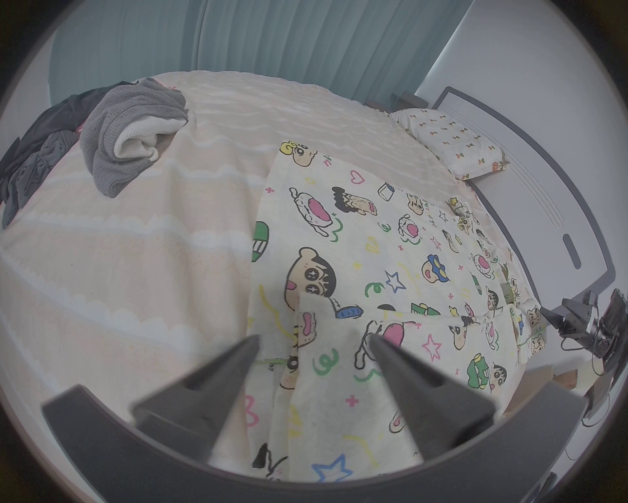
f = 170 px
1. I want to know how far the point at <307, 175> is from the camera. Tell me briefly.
It's 0.183 meters away.
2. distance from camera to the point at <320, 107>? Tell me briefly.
Depth: 0.441 meters.
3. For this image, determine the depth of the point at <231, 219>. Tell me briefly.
It's about 0.132 meters away.
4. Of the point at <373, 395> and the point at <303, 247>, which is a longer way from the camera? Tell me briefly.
It would be the point at <303, 247>.
